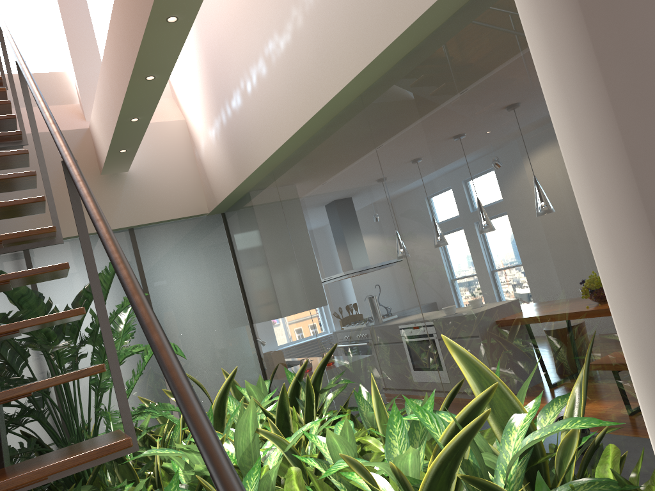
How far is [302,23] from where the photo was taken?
9.26 feet

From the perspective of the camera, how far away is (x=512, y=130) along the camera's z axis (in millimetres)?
2008

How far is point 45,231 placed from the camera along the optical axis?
6.44ft

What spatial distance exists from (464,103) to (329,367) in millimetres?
2038

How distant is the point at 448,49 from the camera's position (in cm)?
220

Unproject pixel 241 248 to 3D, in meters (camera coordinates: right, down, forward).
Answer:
(-0.70, 0.02, 4.63)

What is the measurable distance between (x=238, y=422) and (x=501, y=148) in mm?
1442

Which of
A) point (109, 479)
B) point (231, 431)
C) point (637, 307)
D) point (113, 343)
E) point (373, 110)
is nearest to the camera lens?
point (637, 307)

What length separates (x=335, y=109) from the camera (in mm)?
2888

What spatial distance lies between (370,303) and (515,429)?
1532 mm

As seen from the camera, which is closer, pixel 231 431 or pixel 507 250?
pixel 507 250

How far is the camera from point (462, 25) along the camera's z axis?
83.3 inches

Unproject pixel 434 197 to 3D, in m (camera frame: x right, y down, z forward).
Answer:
(0.46, -0.20, 2.44)

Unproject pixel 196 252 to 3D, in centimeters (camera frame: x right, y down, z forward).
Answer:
(-109, 6, 469)

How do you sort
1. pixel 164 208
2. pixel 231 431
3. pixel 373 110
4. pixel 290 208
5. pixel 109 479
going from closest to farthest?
pixel 373 110 < pixel 109 479 < pixel 231 431 < pixel 290 208 < pixel 164 208

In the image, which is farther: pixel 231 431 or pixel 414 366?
pixel 231 431

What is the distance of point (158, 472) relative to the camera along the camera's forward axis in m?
2.38

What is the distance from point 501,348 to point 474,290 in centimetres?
25

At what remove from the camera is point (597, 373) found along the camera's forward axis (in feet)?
6.22

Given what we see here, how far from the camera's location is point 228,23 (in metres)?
3.61

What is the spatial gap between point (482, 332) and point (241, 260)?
2.72m

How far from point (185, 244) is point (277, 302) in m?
1.02

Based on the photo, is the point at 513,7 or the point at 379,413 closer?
the point at 513,7
